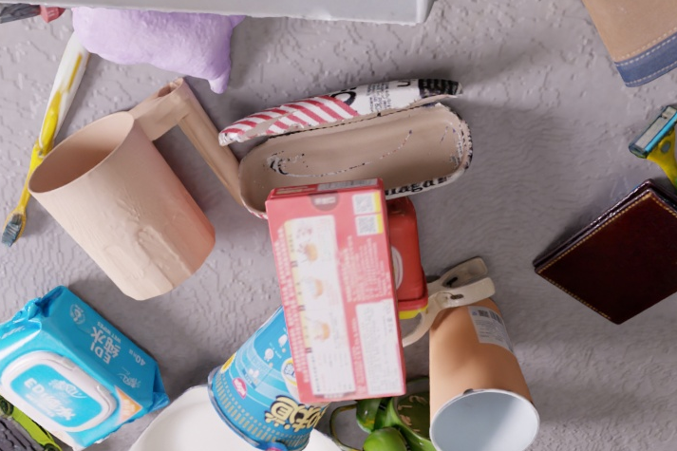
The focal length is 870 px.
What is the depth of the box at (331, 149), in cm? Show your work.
Endpoints: (238, 170), (466, 124)
Physical size ~ 15.5 cm
Size in the image = sqrt((466 - 238)**2 + (170 - 124)**2) = 233 px
Distance from the camera = focal length * physical size / size in the image = 870 * 15.5 / 233 = 57.9 cm
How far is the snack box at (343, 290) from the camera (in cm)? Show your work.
Endpoints: (323, 184), (347, 400)
Physical size ~ 14.6 cm
Size in the image = sqrt((347 - 323)**2 + (400 - 184)**2) = 217 px
Distance from the camera = focal length * physical size / size in the image = 870 * 14.6 / 217 = 58.5 cm
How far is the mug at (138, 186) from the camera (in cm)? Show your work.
Endpoints: (59, 225), (213, 122)
Physical size ~ 12.7 cm
Size in the image = sqrt((213 - 59)**2 + (225 - 122)**2) = 185 px
Distance from the camera = focal length * physical size / size in the image = 870 * 12.7 / 185 = 59.7 cm
